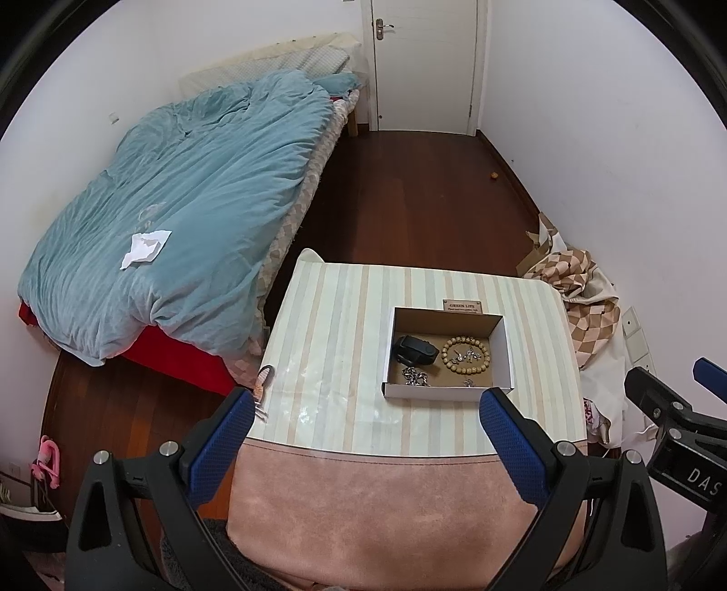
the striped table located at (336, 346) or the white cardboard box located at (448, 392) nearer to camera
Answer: The white cardboard box.
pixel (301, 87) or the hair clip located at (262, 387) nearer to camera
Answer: The hair clip located at (262, 387).
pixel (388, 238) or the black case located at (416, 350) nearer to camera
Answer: The black case located at (416, 350).
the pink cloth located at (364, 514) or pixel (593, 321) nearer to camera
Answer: The pink cloth located at (364, 514).
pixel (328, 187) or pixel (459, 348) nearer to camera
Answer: Pixel (459, 348).
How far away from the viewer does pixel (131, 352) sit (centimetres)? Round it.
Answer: 62 cm.
